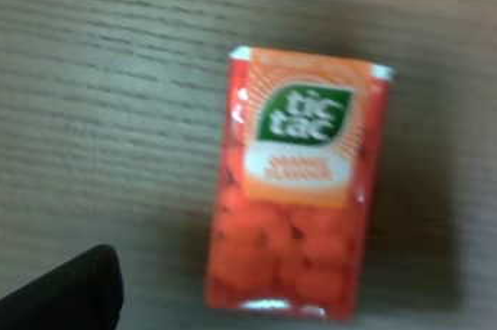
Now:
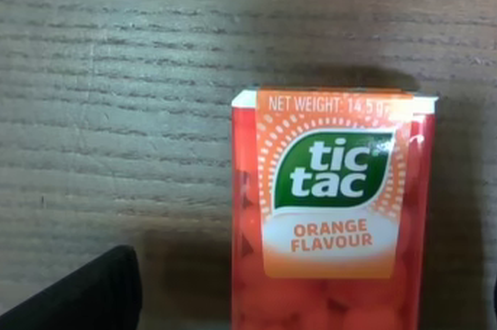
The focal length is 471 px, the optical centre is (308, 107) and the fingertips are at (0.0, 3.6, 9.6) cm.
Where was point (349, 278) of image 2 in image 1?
[310, 205]
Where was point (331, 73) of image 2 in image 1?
[313, 45]
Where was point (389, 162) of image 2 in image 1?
[349, 114]
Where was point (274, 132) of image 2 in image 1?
[261, 80]
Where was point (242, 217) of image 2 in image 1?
[230, 148]
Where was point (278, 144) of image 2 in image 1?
[264, 90]
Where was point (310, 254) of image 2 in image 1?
[280, 181]
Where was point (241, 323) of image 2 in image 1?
[219, 241]
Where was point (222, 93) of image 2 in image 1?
[223, 53]
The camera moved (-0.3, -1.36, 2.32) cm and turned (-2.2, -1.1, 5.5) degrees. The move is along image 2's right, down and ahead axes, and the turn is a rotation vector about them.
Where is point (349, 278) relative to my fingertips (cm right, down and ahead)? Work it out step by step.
Same point in image 1: (310, 205)
Lens distortion: small
With the camera's turn undone = (310, 205) rotated by (2.2, 1.1, -5.5) degrees = (327, 185)
Disparity in y = 185 - 278 = -93 px
Pixels from centre = 185 - 107 = 78 px
Depth = (focal length * move down - pixels from centre * move ahead) / disparity = (471 * (-1.36) - 78 * 2.32) / (-93) = (-640.56 - 180.96) / (-93) = -821.52 / (-93) = 8.8 cm
Right of the camera = (x - centre x) * depth / focal length = (349 - 308) * 8.8 / 471 = 0.8 cm
Down from the camera = (y - centre y) * depth / focal length = (278 - 107) * 8.8 / 471 = 3.2 cm
From the fingertips = (right, down, depth) - fingertips = (0.8, 3.2, 8.8) - (0.0, 3.6, 9.6) = (0.8, -0.4, -0.8) cm
Between the fingers? yes
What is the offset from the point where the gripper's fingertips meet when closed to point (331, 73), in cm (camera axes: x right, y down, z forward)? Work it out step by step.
Same point in image 1: (313, 45)
Lens distortion: small
With the camera's turn undone = (313, 45) rotated by (2.2, 1.1, -5.5) degrees = (315, 26)
Disparity in y = 26 - 73 = -47 px
Pixels from centre = 26 - 107 = -81 px
Depth = (focal length * move down - pixels from centre * move ahead) / disparity = (471 * (-1.36) - (-81) * 2.32) / (-47) = (-640.56 - (-187.92)) / (-47) = -452.64 / (-47) = 9.6 cm
Right of the camera = (x - centre x) * depth / focal length = (331 - 308) * 9.6 / 471 = 0.5 cm
Down from the camera = (y - centre y) * depth / focal length = (73 - 107) * 9.6 / 471 = -0.7 cm
From the fingertips = (right, down, depth) - fingertips = (0.5, -0.7, 9.6) - (0.0, 3.6, 9.6) = (0.5, -4.3, 0.0) cm
Between the fingers? no
